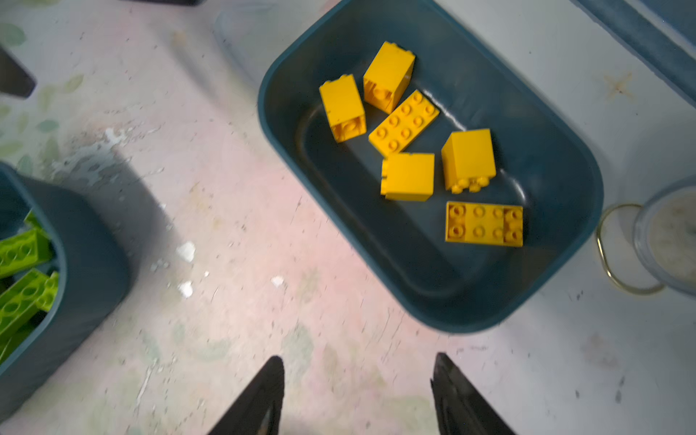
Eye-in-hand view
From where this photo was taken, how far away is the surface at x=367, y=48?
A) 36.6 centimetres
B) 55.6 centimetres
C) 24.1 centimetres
C
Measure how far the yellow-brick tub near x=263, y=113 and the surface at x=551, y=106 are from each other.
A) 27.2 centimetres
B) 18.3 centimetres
A
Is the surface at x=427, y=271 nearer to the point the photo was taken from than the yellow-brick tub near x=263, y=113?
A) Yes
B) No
B
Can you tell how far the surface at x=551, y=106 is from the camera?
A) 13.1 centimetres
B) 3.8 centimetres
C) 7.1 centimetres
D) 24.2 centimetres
D
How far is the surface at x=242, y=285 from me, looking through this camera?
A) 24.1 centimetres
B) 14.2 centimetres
A
